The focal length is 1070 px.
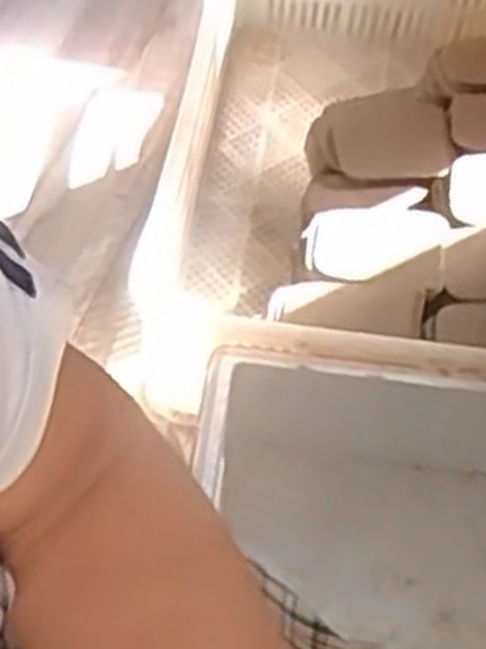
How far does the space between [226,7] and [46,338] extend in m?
1.06

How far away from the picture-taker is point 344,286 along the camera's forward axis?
3.505 feet

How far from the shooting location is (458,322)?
41.25 inches

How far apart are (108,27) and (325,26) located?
314 millimetres

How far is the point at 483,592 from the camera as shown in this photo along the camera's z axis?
1.00 metres

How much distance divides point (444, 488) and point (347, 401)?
127mm

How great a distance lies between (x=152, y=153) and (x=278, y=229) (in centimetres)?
19.6

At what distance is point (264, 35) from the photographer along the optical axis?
1.53 m

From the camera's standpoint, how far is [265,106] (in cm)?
143.2

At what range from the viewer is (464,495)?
106.0cm

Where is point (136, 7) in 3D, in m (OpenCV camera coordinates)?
(-0.160, -0.467, 1.615)

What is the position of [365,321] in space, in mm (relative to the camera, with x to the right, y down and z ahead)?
(116, -2, 1036)

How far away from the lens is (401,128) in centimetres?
128.1

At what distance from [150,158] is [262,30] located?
1.081ft

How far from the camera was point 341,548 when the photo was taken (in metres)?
1.02

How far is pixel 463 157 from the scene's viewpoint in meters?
1.22

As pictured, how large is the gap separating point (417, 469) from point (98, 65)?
0.81 meters

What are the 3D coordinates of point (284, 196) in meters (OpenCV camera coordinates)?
(0.049, -0.153, 1.312)
